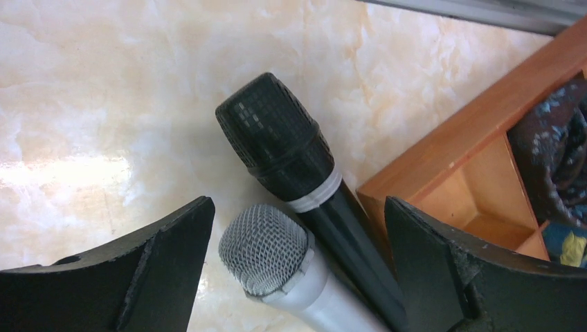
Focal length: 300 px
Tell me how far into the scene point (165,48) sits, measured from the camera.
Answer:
It's about 15.9 centimetres away.
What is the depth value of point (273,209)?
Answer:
16.1 centimetres.
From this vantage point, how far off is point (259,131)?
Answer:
I'd say 14.4 centimetres.
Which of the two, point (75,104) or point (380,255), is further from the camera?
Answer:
Point (380,255) is the more distant one.
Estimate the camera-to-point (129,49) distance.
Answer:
Point (129,49) sits about 15.4 centimetres away.
